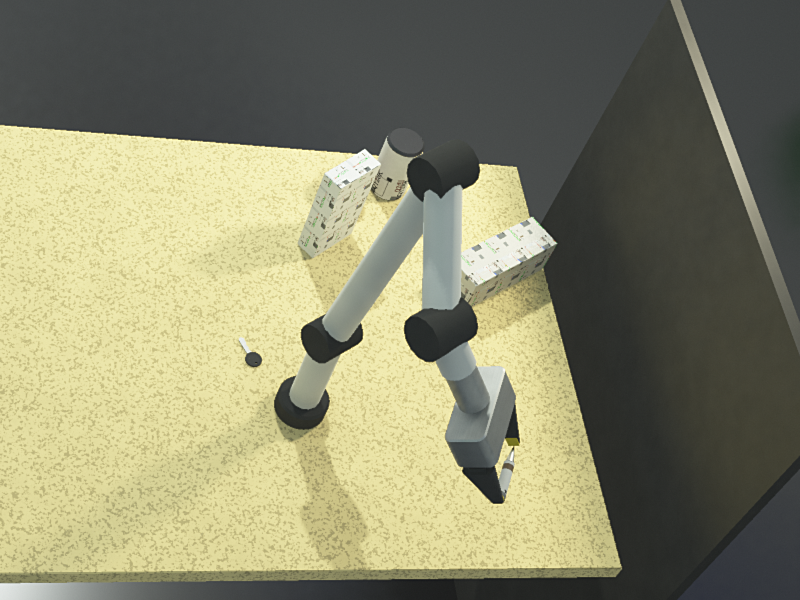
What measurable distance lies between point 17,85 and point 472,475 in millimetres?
2261

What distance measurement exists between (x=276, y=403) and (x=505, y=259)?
49.0cm

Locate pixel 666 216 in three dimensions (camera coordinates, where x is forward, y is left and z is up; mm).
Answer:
(2577, -434, 136)

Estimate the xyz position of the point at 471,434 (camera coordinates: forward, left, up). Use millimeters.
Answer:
(1972, -89, -168)

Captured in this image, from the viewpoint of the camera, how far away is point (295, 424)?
93.84 inches

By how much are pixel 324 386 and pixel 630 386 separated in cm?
59.6

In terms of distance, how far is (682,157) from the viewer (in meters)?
2.54

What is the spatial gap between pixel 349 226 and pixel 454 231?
73.1 cm

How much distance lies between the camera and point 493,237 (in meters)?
2.66

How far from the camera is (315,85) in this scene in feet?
13.72

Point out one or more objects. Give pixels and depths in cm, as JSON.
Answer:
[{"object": "marker", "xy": [507, 472], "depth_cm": 209.3}, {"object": "can", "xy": [396, 163], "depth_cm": 266.1}]

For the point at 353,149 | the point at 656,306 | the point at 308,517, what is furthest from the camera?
the point at 353,149

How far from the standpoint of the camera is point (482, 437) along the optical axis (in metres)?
1.96

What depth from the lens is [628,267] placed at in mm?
2695

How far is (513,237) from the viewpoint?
266.9 centimetres

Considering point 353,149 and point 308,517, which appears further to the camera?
point 353,149

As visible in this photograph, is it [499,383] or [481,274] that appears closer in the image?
[499,383]

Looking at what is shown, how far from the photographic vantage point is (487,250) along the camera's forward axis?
2.63 metres
